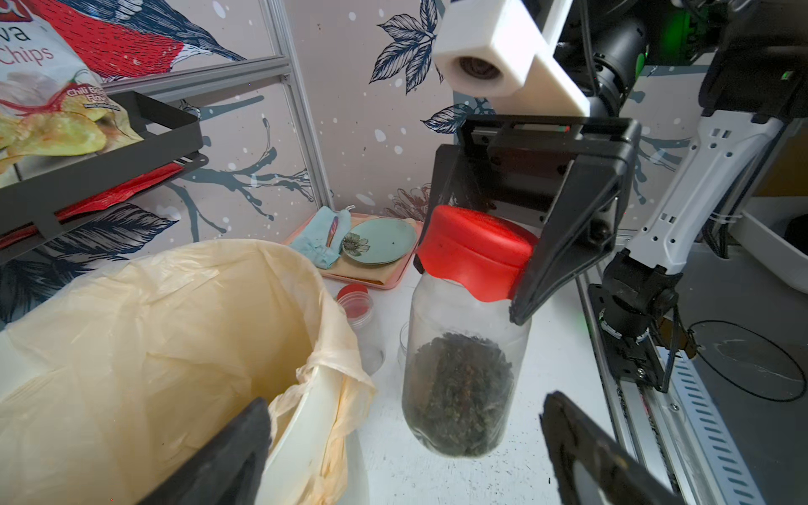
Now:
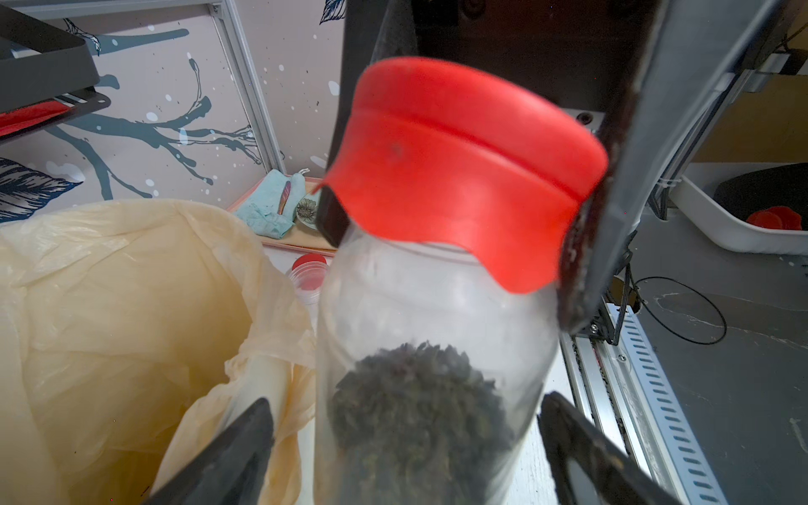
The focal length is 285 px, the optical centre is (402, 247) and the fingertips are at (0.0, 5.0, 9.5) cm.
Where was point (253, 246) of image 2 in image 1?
[315, 279]
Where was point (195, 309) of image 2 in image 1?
[262, 329]
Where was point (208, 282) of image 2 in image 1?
[274, 306]
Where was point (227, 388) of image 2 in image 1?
[299, 388]
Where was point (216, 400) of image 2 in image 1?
[291, 396]
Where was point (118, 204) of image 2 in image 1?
[215, 243]
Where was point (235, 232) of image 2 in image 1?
[301, 266]
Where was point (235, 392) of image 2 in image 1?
[306, 390]
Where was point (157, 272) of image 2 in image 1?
[236, 296]
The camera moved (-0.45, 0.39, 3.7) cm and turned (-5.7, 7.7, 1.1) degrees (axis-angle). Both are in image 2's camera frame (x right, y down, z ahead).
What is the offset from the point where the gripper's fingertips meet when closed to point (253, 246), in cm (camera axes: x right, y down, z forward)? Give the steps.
Same point in image 1: (315, 279)
Lens distortion: small
Without the rotation = (315, 279) rotated by (5.7, -7.7, -1.1) degrees = (272, 254)
Disparity in x = 272 − 253 = 19 px
Pixels from centre = 272 − 402 = -130 px
Depth = (focal length × move right − pixels from centre × move ahead) / disparity = (285 × (-0.45) − (-130) × 3.7) / 19 = (-128.25 − (-481)) / 19 = 352.75 / 19 = 18.6 cm
Right of the camera = (x − centre x) × depth / focal length = (253 − 402) × 18.6 / 285 = -9.7 cm
Down from the camera = (y − centre y) × depth / focal length = (246 − 247) × 18.6 / 285 = -0.1 cm
From the fingertips = (right, down, depth) − fingertips = (-9.7, -0.1, 18.6) − (0.0, 5.0, 9.5) = (-9.7, -5.1, 9.1) cm
Would the fingertips close on that exact spot? no
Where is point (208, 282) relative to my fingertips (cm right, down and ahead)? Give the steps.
Same point in image 1: (274, 306)
Lens distortion: small
Without the rotation = (274, 306) rotated by (5.7, -7.7, -1.1) degrees = (228, 283)
Disparity in x = 228 − 208 = 20 px
Pixels from centre = 228 − 402 = -174 px
Depth = (focal length × move right − pixels from centre × move ahead) / disparity = (285 × (-0.45) − (-174) × 3.7) / 20 = (-128.25 − (-643.8)) / 20 = 515.55 / 20 = 25.8 cm
Right of the camera ≈ -17.6 cm
Down from the camera ≈ 3.0 cm
From the fingertips = (right, down, depth) − fingertips = (-17.6, 3.0, 25.8) − (0.0, 5.0, 9.5) = (-17.6, -2.0, 16.3) cm
Would the fingertips close on that exact spot? no
